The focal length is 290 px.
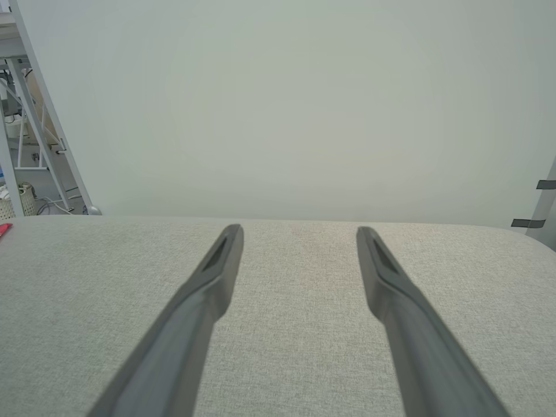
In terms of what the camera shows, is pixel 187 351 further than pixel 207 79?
No

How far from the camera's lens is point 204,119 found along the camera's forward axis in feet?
2.17

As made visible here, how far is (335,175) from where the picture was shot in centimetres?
64.7

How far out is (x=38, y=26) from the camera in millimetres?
657

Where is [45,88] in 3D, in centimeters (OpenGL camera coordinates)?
(-59.8, 30.8, -73.0)

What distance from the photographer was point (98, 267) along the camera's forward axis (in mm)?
395

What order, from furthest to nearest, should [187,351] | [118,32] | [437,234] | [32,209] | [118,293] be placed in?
[32,209] → [118,32] → [437,234] → [118,293] → [187,351]

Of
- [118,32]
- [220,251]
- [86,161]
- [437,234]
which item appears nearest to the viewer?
[220,251]

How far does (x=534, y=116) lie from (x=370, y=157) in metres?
0.30

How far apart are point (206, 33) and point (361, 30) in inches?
11.99

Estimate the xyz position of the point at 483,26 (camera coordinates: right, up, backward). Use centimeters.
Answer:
(34.7, 30.8, -44.9)

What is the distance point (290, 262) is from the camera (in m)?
0.38

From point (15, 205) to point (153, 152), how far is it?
34.68 inches

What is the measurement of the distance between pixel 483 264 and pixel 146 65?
744 mm

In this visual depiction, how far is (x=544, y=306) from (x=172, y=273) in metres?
0.44

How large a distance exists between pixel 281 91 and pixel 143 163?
0.43 metres

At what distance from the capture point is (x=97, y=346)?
0.926 ft

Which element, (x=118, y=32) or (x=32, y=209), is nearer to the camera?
(x=118, y=32)

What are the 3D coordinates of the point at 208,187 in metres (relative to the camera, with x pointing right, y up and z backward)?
(-0.182, 0.053, -0.752)

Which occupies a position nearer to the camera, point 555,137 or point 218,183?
point 555,137

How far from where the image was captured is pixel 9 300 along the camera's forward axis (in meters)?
0.35

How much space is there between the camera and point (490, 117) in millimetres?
512

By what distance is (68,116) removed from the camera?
0.76 m
